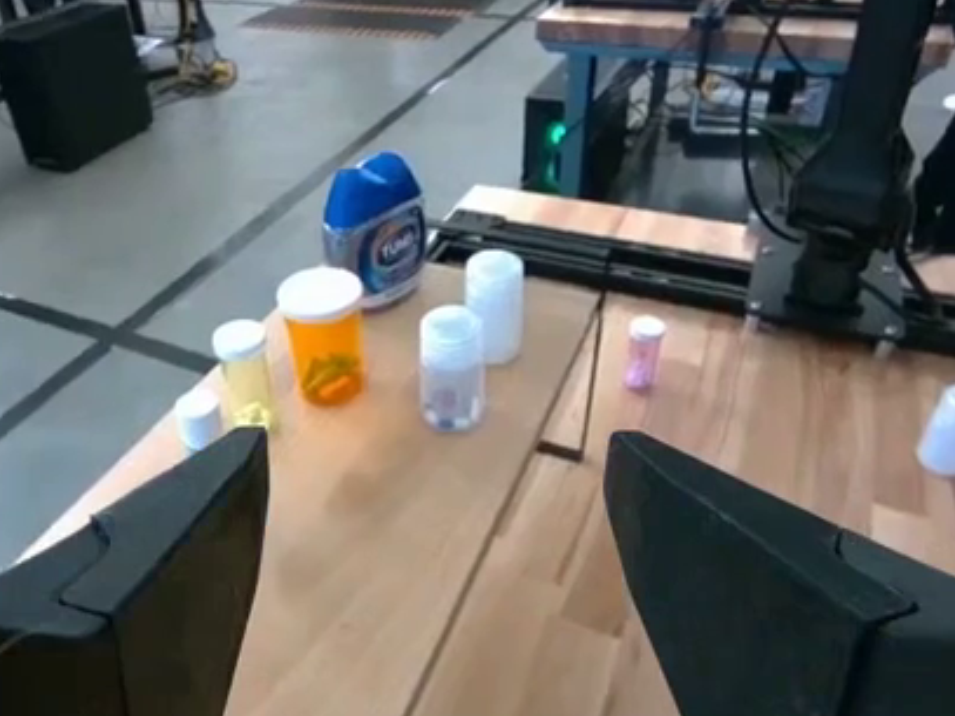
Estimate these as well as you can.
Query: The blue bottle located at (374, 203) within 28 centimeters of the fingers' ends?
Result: No
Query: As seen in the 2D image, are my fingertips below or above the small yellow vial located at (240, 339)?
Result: Below
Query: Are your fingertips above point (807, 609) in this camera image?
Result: Yes
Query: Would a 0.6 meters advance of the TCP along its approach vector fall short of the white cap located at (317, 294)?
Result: No
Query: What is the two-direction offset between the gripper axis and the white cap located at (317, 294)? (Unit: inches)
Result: Left by 1.8 inches, down by 2.5 inches
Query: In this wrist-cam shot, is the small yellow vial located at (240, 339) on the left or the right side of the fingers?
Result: Left
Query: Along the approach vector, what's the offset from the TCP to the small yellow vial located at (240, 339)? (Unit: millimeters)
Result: Approx. 265 millimeters
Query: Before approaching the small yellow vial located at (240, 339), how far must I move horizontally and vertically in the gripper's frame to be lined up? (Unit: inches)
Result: Left by 3.3 inches, down by 3.1 inches
